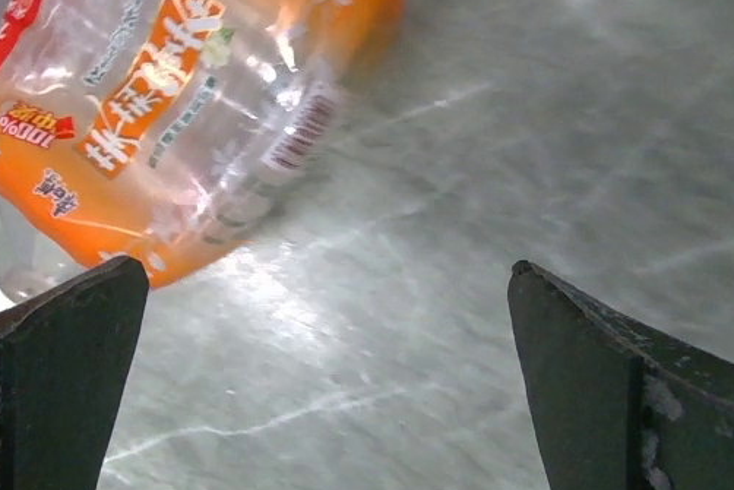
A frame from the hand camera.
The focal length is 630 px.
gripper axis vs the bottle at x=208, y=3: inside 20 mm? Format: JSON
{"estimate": false}

